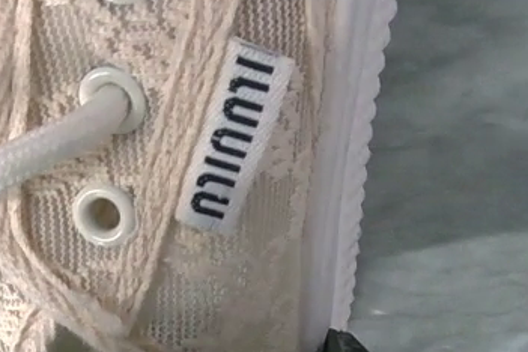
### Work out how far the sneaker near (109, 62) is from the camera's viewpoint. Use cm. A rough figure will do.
10 cm

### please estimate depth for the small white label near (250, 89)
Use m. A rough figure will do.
0.10 m

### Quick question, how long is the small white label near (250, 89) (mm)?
29 mm

